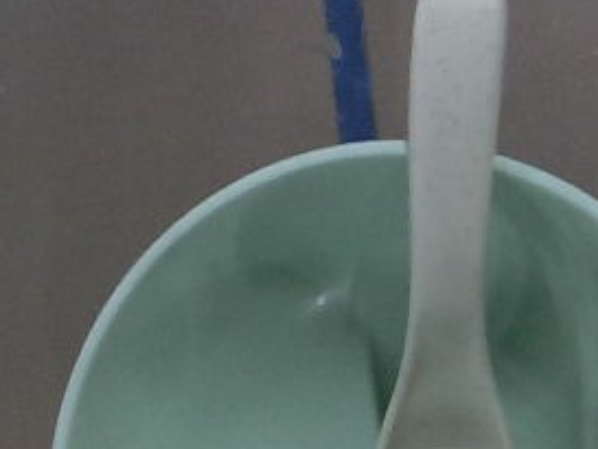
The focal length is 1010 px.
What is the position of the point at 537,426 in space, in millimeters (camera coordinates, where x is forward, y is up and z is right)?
(233, -45, 54)

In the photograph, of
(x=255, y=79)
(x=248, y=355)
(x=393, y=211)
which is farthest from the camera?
(x=255, y=79)

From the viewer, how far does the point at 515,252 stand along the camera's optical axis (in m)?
0.221

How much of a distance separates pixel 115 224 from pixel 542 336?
0.114 meters

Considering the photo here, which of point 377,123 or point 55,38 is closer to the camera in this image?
point 377,123

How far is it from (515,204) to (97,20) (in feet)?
0.437

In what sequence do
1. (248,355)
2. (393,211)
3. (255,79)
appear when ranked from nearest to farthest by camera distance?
(393,211) → (248,355) → (255,79)

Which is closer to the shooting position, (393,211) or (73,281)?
(393,211)

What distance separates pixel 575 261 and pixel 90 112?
0.450ft

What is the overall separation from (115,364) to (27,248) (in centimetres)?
7.7

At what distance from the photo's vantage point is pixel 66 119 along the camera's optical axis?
0.277 meters

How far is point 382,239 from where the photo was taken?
0.223 meters

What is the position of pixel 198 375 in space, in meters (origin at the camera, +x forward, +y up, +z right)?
(0.232, -0.034, -0.023)

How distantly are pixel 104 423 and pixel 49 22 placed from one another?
12.3cm

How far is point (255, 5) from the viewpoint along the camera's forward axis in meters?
0.268

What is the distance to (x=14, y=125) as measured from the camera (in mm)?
280

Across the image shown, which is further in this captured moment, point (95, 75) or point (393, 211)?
point (95, 75)

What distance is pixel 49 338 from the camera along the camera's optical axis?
271 millimetres

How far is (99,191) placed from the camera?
0.272 m

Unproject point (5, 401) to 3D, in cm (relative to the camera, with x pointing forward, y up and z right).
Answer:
(27.2, -4.7, -7.8)

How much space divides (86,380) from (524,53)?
0.430 feet

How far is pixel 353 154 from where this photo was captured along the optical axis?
199 mm

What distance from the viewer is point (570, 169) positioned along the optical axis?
0.245 m
